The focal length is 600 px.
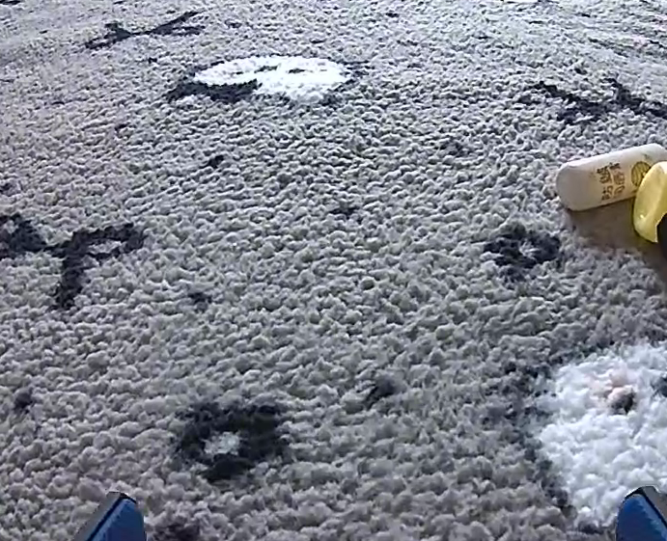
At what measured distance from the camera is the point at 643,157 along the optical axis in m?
0.216

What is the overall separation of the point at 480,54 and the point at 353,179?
150 mm

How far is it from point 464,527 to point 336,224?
117mm

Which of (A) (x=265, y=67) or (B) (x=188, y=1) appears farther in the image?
(B) (x=188, y=1)

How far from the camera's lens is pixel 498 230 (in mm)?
209

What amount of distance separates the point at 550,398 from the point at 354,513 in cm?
6.5

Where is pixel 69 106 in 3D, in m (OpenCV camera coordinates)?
(-0.142, -0.090, 0.291)

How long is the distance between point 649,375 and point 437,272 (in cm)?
7.6

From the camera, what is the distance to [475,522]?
0.418 ft

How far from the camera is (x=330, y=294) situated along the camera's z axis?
0.187 m

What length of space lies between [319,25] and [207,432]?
287 millimetres

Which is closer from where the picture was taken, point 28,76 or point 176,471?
point 176,471

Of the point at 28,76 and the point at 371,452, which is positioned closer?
the point at 371,452

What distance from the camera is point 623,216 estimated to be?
0.217 meters

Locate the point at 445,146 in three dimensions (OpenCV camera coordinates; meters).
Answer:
(0.047, -0.054, 0.250)

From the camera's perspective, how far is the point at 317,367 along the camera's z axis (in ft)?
0.536

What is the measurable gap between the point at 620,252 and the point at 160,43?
29.1 cm

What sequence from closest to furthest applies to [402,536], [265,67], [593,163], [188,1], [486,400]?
[402,536]
[486,400]
[593,163]
[265,67]
[188,1]

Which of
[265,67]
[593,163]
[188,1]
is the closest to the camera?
[593,163]

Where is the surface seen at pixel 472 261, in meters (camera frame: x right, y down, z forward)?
(0.046, -0.003, 0.196)

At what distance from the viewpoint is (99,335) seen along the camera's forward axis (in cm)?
17.3

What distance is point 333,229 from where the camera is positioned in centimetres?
20.9

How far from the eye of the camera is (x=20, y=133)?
0.274 meters
